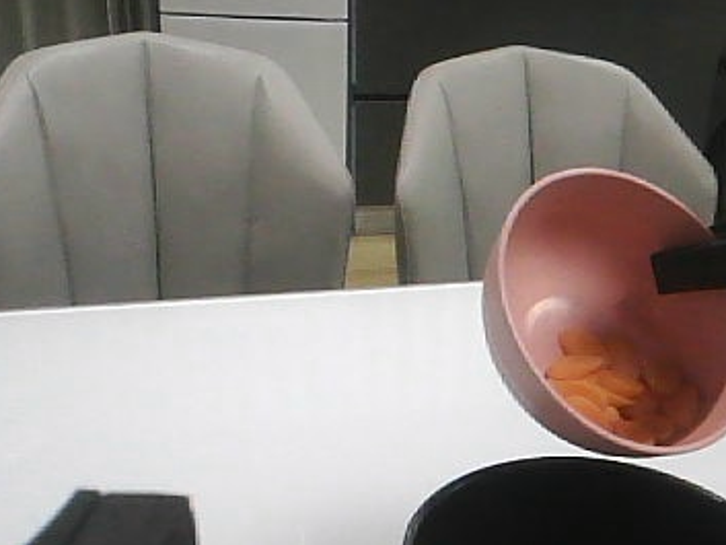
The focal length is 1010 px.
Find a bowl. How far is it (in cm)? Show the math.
Location: (566, 274)
Edges: (543, 180), (678, 450)
Span in pixels = sqrt((678 - 543)**2 + (450 - 180)**2) = 302 px
Physical span ~ 12.9 cm
Depth = focal length * physical span / span in pixels = 1010 * 12.9 / 302 = 43.1 cm
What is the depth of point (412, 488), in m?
0.65
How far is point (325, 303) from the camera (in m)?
0.94
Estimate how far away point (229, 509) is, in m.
0.61
